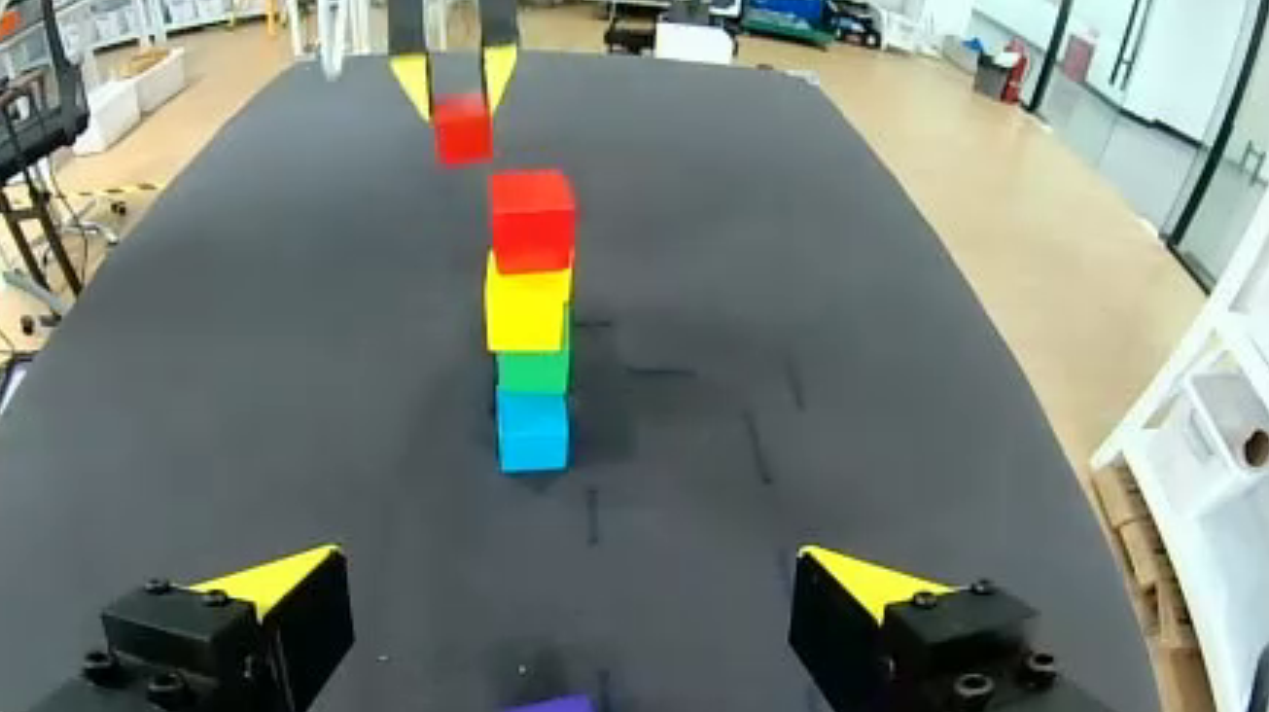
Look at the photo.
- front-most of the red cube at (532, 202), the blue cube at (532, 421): the red cube
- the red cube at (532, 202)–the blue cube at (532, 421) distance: 9.5 centimeters
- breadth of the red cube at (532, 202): 3.1 centimeters
